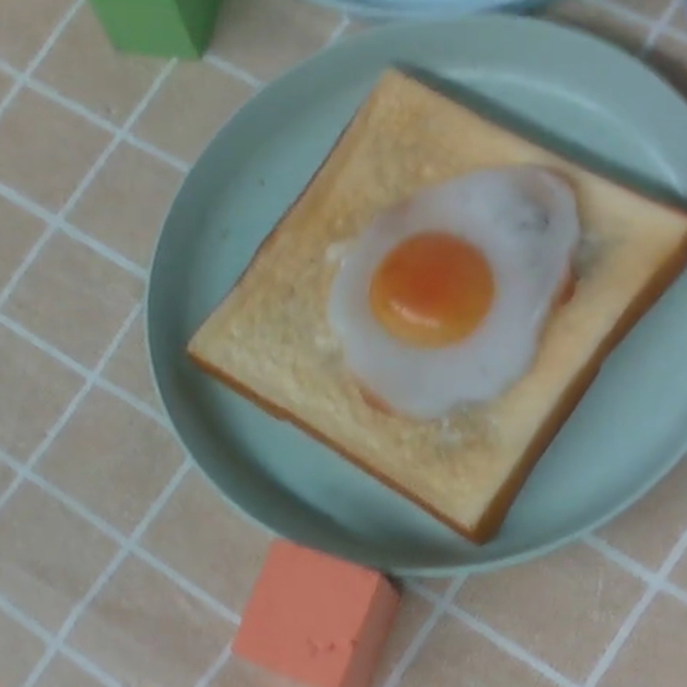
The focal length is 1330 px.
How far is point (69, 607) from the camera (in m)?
0.434
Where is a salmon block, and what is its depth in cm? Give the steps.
Position in the image: (321, 604)
Opposite edges: (250, 597), (383, 643)
Span in pixels = √((383 − 250)² + (643 − 597)²) = 141 px
Physical span ≈ 4.1 cm
Distance = focal length × physical span ÷ span in pixels = 1330 × 4.1 ÷ 141 = 38.7 cm
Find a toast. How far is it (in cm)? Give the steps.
Position in the image: (451, 462)
Opposite edges: (335, 449), (546, 150)
Span in pixels = √((546 − 335)² + (449 − 150)²) = 366 px
Physical span ≈ 11.5 cm
Distance = focal length × physical span ÷ span in pixels = 1330 × 11.5 ÷ 366 = 41.8 cm
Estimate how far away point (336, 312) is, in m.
0.419
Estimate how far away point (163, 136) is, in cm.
47.8
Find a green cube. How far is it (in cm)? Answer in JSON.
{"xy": [158, 8], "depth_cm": 45.6}
